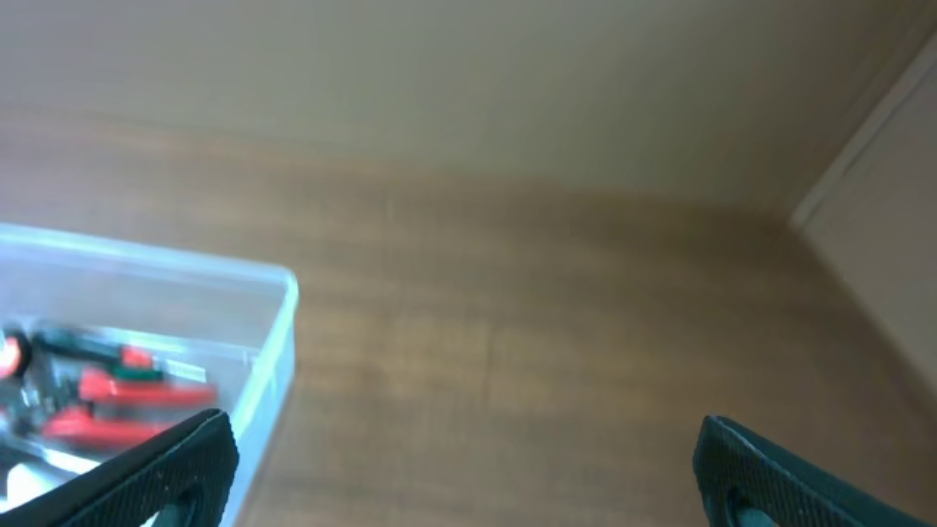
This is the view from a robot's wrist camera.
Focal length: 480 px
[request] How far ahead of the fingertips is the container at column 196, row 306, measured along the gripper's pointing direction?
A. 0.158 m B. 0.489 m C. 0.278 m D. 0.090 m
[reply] C. 0.278 m
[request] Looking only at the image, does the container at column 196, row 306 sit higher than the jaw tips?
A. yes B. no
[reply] A. yes
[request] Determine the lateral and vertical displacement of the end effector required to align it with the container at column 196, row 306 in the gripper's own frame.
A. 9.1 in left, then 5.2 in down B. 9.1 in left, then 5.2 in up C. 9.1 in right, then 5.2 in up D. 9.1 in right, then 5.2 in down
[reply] A. 9.1 in left, then 5.2 in down
